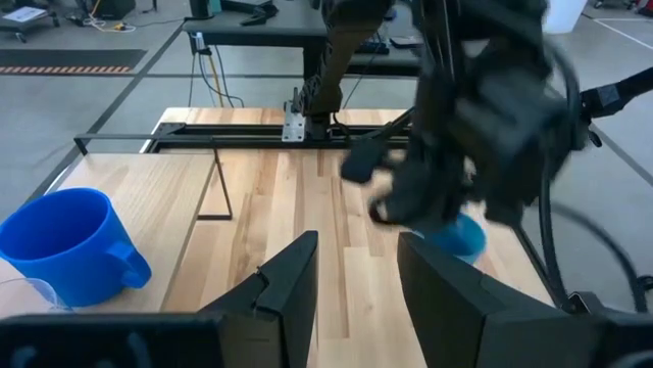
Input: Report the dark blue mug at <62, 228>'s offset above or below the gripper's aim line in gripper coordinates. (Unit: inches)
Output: 3.5 inches down
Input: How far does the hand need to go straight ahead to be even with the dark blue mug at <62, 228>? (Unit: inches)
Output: roughly 7.3 inches
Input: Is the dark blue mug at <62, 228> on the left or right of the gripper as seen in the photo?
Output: left
